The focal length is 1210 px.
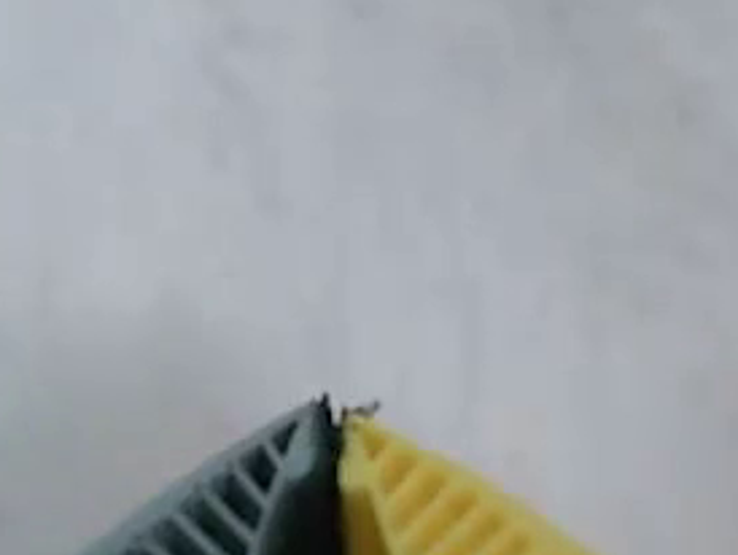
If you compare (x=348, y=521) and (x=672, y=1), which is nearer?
(x=348, y=521)

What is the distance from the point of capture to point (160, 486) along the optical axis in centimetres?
16.4

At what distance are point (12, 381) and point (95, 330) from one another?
0.044 ft

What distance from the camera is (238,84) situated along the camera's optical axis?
179mm

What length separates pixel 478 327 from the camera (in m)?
0.163

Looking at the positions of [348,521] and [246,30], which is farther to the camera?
[246,30]

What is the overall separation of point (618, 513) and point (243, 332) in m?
0.055

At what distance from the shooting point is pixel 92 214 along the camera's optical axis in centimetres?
17.7

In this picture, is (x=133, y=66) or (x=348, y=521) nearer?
(x=348, y=521)

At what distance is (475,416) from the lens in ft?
0.523

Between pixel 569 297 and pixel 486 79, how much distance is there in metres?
0.034

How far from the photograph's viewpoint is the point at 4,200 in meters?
0.180

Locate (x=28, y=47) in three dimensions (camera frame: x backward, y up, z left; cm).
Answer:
(-18.7, 3.5, 5.2)

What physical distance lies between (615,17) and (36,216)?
0.088m

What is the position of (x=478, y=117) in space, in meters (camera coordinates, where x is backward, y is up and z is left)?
(-0.171, 0.023, -0.015)

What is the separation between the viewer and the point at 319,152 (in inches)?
6.83

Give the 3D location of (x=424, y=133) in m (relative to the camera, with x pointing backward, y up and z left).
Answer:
(-0.172, 0.020, -0.008)

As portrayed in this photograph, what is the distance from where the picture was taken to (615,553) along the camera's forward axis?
0.152 m

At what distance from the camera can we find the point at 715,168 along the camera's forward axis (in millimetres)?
163

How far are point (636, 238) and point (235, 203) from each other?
0.056m
